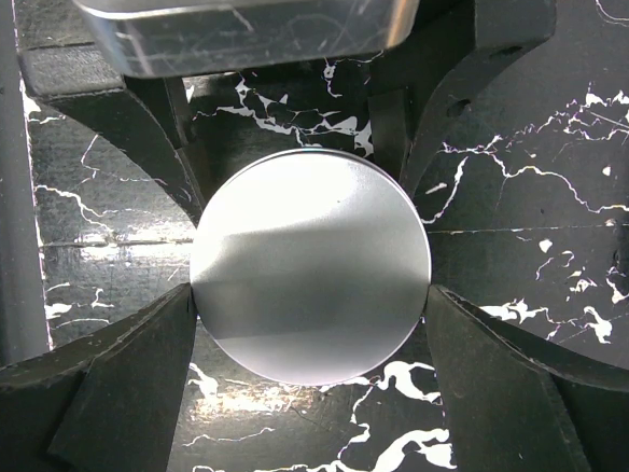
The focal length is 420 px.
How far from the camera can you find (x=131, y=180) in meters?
0.21

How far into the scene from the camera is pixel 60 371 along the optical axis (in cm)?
7.6

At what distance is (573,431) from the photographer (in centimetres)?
6.3

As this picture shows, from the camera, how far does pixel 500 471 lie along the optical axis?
89mm

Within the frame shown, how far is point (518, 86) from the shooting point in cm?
20.9

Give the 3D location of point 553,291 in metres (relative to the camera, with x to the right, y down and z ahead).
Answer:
(0.125, 0.029, 0.219)

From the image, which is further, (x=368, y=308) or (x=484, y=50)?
(x=368, y=308)

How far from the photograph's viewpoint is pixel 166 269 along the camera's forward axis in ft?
0.69

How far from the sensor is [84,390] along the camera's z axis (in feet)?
0.25

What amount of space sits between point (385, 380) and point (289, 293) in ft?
0.35

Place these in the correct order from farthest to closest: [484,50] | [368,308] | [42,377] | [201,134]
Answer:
1. [201,134]
2. [368,308]
3. [484,50]
4. [42,377]

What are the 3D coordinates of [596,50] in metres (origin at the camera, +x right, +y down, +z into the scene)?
(0.141, -0.093, 0.209)

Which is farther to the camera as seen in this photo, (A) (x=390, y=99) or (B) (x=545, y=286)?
(B) (x=545, y=286)

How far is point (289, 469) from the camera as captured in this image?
223 mm

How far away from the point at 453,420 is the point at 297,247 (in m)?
0.07

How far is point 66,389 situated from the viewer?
0.231ft

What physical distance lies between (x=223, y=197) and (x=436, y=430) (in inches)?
6.83

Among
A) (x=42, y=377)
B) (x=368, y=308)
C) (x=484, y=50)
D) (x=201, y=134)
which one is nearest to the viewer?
(x=42, y=377)

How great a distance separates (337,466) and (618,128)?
0.23 m

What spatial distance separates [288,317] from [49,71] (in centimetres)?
9.6

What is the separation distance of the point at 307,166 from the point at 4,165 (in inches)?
6.58

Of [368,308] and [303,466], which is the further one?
[303,466]

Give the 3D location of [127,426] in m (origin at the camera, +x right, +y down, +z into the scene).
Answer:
(-0.042, 0.042, 0.093)
